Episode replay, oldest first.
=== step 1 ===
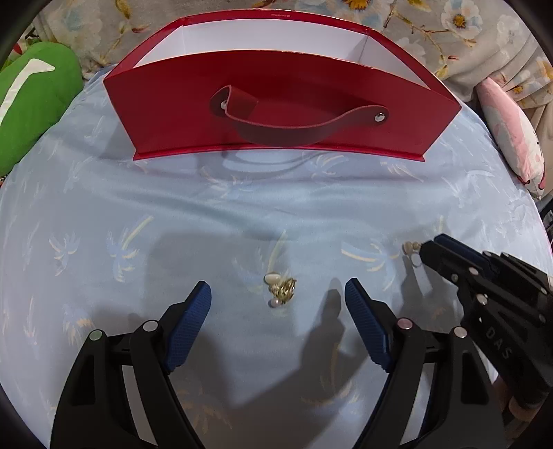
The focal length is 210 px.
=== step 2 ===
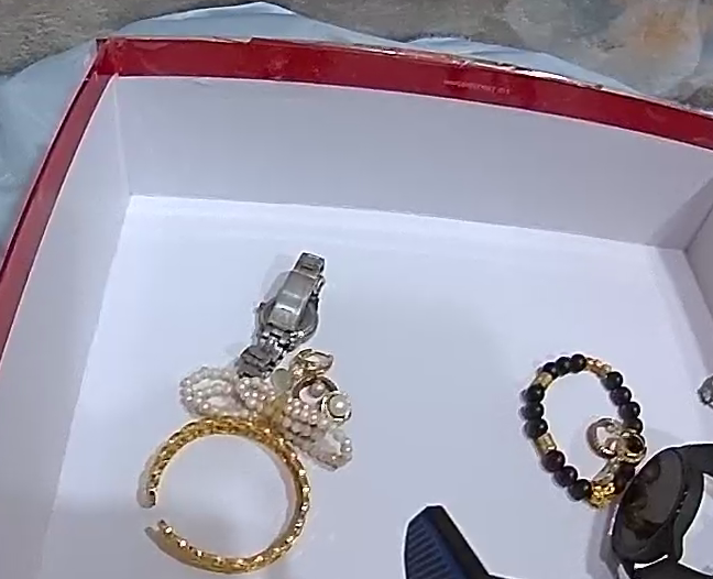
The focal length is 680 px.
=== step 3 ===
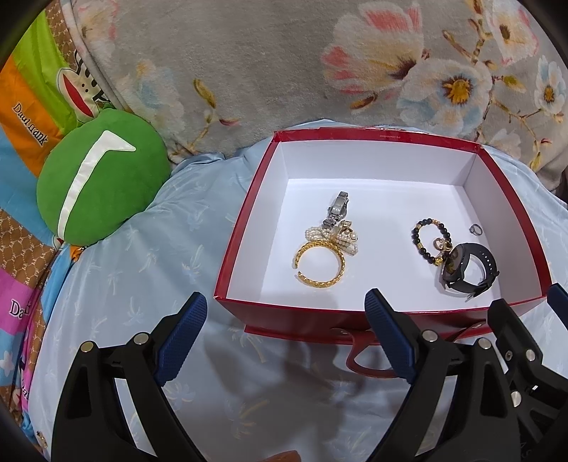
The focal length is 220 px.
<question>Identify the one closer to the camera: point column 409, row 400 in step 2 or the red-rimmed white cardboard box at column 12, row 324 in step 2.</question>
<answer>the red-rimmed white cardboard box at column 12, row 324 in step 2</answer>
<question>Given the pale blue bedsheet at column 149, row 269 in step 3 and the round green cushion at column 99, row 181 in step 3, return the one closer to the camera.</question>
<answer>the pale blue bedsheet</answer>
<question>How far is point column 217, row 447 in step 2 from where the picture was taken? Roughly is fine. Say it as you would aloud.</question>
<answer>two hundred forty-three millimetres</answer>
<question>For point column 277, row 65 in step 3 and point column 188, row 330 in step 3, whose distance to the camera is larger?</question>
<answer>point column 277, row 65 in step 3</answer>
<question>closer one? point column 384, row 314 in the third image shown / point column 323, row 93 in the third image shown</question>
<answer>point column 384, row 314 in the third image shown</answer>
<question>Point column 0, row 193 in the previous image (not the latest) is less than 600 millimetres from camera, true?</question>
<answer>yes</answer>
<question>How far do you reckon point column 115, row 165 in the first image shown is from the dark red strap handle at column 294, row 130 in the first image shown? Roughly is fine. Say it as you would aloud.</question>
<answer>one hundred seventy-six millimetres</answer>
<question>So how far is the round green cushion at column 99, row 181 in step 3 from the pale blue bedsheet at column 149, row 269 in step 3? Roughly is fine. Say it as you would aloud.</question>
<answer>two hundred forty-nine millimetres</answer>
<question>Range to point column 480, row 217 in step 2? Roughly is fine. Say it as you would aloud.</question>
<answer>three hundred forty-seven millimetres</answer>
